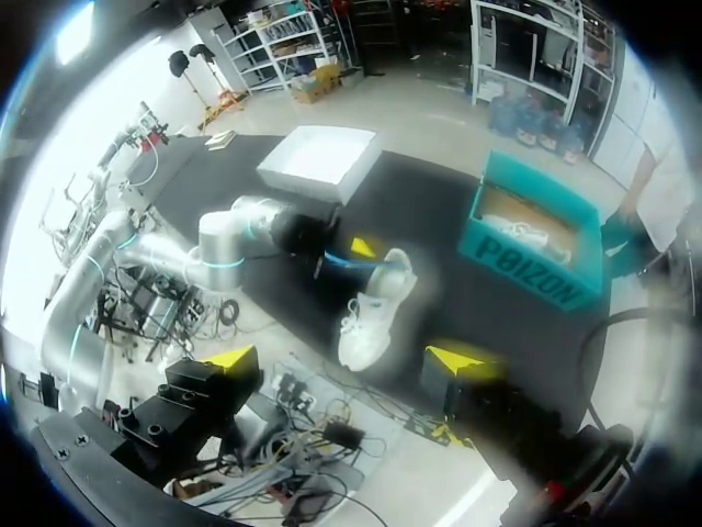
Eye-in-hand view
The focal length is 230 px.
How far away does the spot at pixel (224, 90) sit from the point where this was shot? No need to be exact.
11 ft

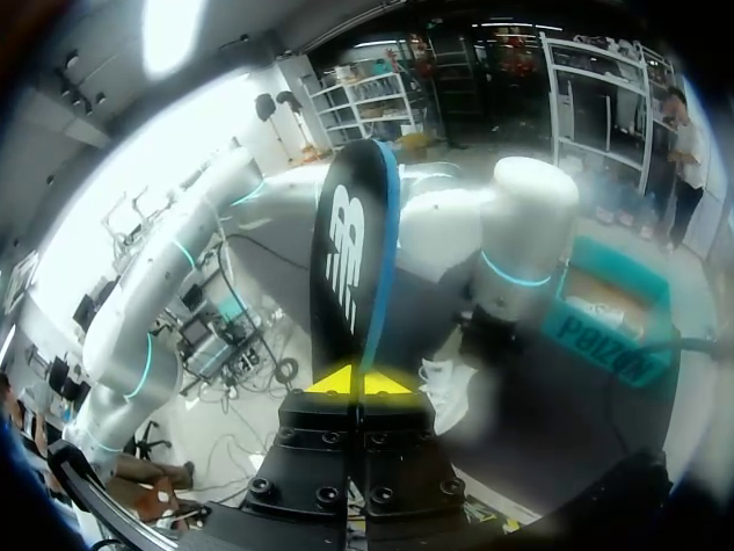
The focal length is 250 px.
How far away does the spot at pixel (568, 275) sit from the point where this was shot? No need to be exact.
2 ft

